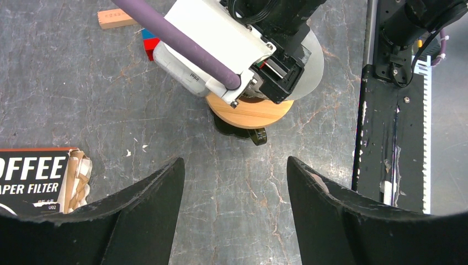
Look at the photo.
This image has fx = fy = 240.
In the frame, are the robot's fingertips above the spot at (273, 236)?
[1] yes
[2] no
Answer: [1] yes
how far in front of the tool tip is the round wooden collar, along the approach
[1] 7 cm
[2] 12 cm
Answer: [2] 12 cm
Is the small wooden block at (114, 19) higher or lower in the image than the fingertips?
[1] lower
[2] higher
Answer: [2] higher
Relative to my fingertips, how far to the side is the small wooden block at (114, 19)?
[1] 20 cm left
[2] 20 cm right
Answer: [1] 20 cm left
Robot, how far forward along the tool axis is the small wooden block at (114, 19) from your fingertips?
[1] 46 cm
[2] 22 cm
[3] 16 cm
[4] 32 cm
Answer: [4] 32 cm
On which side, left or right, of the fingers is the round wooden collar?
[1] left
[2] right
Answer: [2] right
